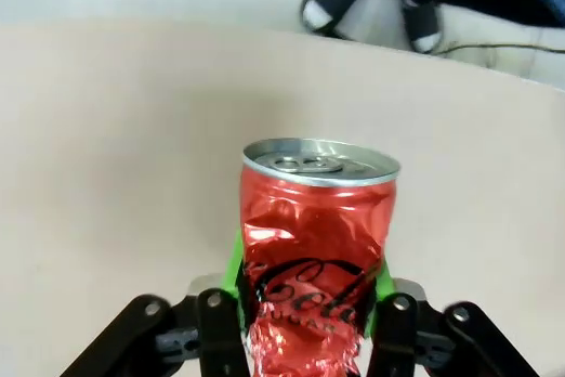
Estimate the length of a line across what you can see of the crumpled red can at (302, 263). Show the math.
True size ≈ 4.4 cm
Edge pixels: (243, 259), (379, 269)
Size in the image = sqrt((379 - 243)^2 + (269 - 259)^2) = 136 px
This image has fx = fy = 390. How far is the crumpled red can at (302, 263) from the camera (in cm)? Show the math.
Depth = focal length * true size / size in the image = 390 * 4.4 / 136 = 12.6 cm
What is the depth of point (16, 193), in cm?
19.9
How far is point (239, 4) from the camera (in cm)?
92.8
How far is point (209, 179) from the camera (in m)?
0.209
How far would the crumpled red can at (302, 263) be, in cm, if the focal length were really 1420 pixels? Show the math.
Depth = focal length * true size / size in the image = 1420 * 4.4 / 136 = 45.9 cm
